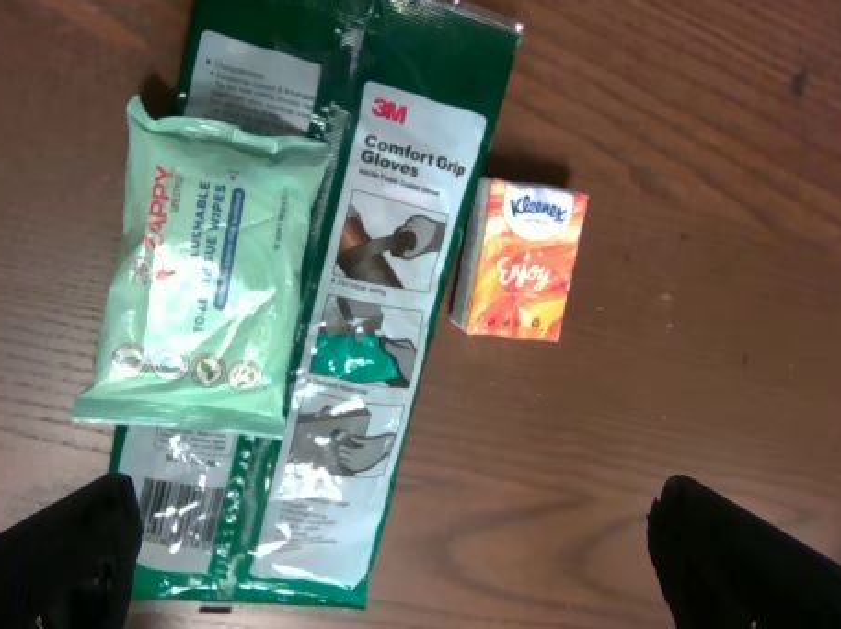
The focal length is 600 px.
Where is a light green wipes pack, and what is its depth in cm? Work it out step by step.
Position in the image: (221, 184)
Opposite edges: (178, 425), (231, 125)
Size in the image = √((231 − 178)² + (425 − 125)²) = 305 px
Actual size ≈ 12.4 cm
Distance from the camera = focal length × actual size / size in the image = 600 × 12.4 / 305 = 24.4 cm
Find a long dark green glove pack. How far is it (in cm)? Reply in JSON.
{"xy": [339, 57], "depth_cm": 24.9}
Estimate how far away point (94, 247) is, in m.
0.25
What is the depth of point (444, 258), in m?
0.28
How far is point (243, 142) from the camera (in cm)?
23.4
